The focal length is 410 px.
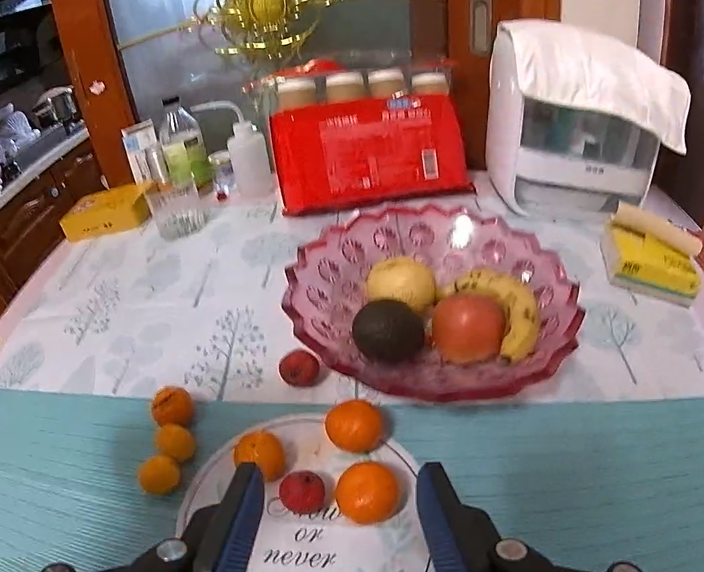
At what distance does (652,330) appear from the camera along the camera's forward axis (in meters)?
0.393

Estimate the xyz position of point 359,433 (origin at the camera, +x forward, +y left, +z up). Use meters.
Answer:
(0.286, -0.006, -0.109)

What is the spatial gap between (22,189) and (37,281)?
1021 mm

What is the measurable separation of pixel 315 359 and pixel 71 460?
0.268 meters

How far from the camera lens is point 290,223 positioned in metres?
0.589

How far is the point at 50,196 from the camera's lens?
1341 millimetres

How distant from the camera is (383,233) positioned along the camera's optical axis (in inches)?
18.27

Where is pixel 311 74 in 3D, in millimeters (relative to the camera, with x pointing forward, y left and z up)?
(540, 56, 316)

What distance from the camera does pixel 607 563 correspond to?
209 mm

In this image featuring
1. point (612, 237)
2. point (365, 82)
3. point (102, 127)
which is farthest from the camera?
point (102, 127)

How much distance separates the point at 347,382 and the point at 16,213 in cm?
154.8

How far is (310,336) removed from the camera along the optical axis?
31.5 centimetres

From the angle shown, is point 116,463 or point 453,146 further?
point 453,146

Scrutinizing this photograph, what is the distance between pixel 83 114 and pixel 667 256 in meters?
1.062

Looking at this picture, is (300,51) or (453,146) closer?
(453,146)

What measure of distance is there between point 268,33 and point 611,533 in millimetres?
821

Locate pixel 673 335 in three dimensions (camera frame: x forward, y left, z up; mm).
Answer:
(385, -397, -37)

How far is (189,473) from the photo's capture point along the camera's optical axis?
295 mm

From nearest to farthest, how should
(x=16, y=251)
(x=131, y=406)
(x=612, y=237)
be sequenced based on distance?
(x=131, y=406) < (x=612, y=237) < (x=16, y=251)

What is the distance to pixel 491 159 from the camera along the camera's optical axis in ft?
2.027

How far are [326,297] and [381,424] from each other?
14.6cm

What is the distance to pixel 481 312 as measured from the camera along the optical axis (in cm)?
34.1

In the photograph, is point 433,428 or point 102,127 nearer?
point 433,428
